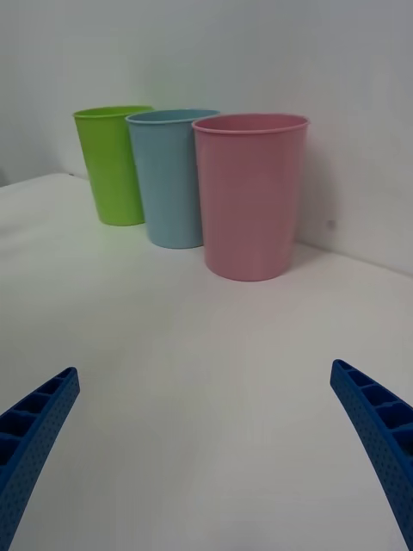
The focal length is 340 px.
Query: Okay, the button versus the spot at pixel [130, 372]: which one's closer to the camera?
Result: I can't tell, because I don't see any button.
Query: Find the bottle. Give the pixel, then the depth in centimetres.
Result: I'd need a view that shows the bottle, and this one doesn't.
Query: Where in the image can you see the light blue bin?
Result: [170, 176]
